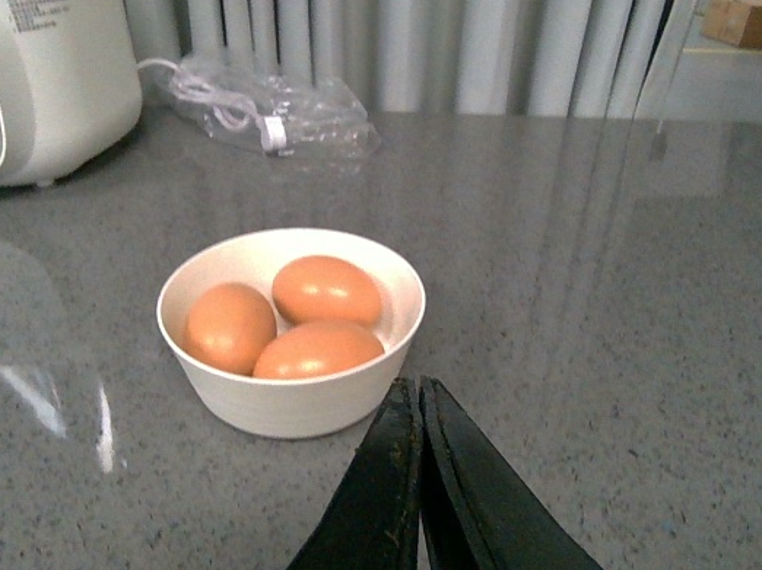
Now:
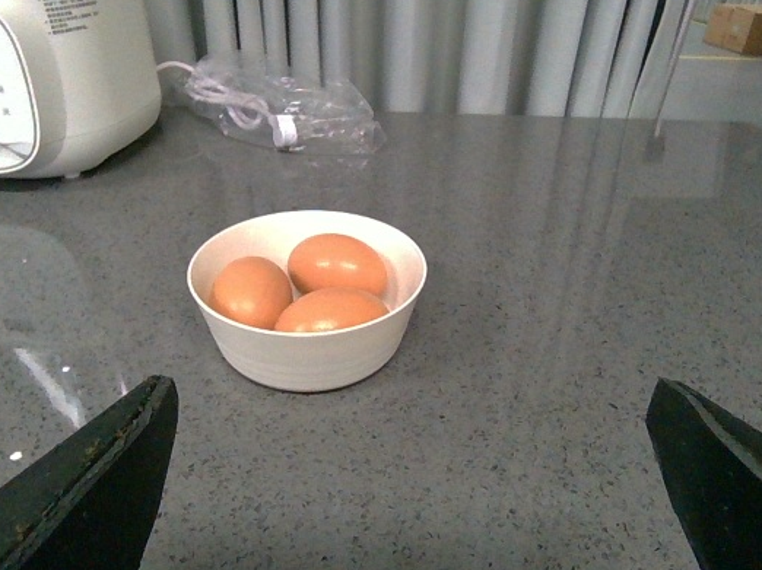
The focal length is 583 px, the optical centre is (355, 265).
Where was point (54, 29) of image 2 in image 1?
[20, 27]
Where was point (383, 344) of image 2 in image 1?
[377, 386]
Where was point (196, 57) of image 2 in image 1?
[180, 54]
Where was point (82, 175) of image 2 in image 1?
[56, 183]
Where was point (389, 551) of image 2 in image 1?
out of view
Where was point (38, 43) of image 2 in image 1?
[2, 41]
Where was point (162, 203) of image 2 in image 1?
[140, 214]
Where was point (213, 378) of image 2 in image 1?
[188, 421]
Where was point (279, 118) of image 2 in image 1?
[267, 121]
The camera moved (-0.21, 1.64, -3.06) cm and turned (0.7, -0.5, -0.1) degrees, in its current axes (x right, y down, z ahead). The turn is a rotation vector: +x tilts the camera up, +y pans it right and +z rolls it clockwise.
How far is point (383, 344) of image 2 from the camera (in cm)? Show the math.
Match in image 1: (377, 386)
Lens distortion: small
Corrected for the turn = (377, 386) rotated by (-0.7, 0.5, 0.1) degrees = (382, 394)
Parallax in y = 394 - 344 = 50 px
Pixels from centre = 394 - 265 = 129 px
Depth = (focal length · move down - pixels from centre · move ahead) / parallax = (583 · 1.64 - 129 · (-3.06)) / 50 = (956.12 - (-394.74)) / 50 = 1350.86 / 50 = 27.0 cm
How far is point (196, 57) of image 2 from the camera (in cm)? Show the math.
Match in image 1: (180, 54)
Lens distortion: small
Corrected for the turn = (180, 54) rotated by (-0.7, 0.5, 0.1) degrees = (187, 62)
Parallax in x = 187 - 196 = -9 px, too small to triangulate
Estimated depth ≈ 70.0 cm
